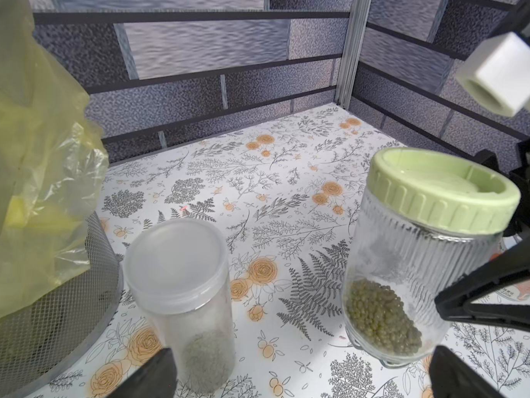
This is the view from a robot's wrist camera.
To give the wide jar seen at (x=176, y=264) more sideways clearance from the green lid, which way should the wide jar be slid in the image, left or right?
left
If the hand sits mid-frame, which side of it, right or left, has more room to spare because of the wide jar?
right
